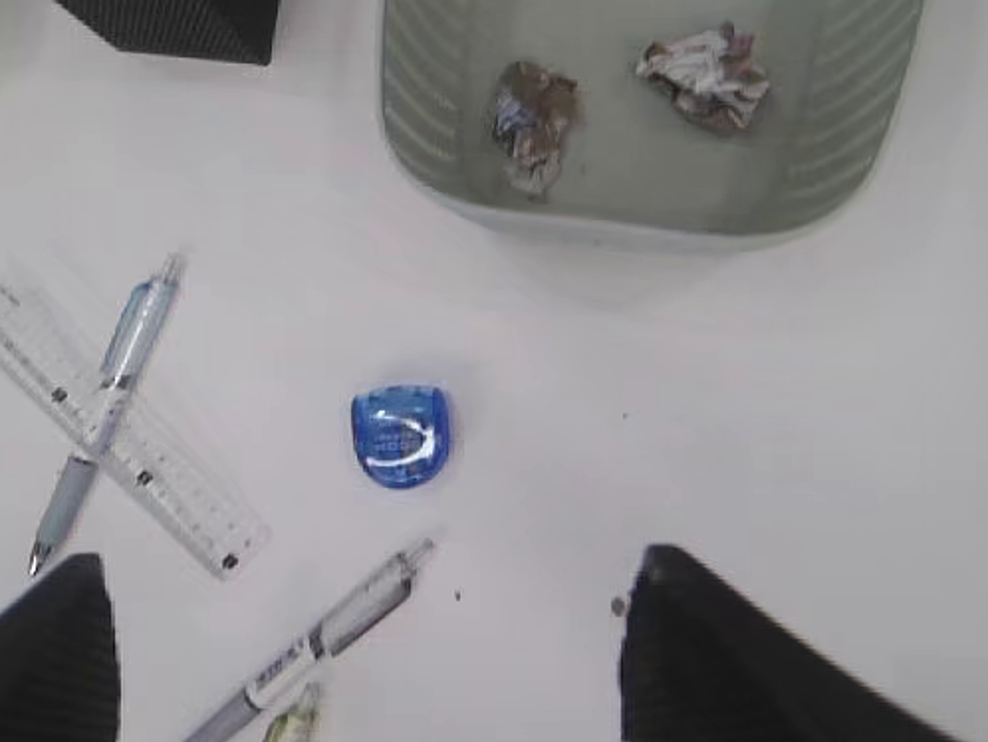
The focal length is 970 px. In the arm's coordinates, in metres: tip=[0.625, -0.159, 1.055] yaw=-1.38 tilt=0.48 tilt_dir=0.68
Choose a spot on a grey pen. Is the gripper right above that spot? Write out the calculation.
Grey pen: at (389, 588)
Going straight down, the gripper lands at: (512, 432)
Offset right in the image ≈ -0.047 m
Offset up in the image ≈ -0.060 m
Image right, in the arm's axes = (cos(yaw), sin(yaw)) = (cos(-1.38), sin(-1.38)) = (0.190, -0.982)
Image up, in the arm's axes = (-sin(yaw), cos(yaw)) = (0.982, 0.190)
Move = offset right × image right + offset up × image up = -0.047 × (0.190, -0.982) + (-0.060) × (0.982, 0.190) = (-0.068, 0.035) m
New position = tip + move = (0.625, -0.159) + (-0.068, 0.035) = (0.557, -0.124) m
Distance to move = √((-0.068)² + 0.035²) = 0.076 m
Lined up (within 0.02 m)? 0.076 ≥ 0.02, so no
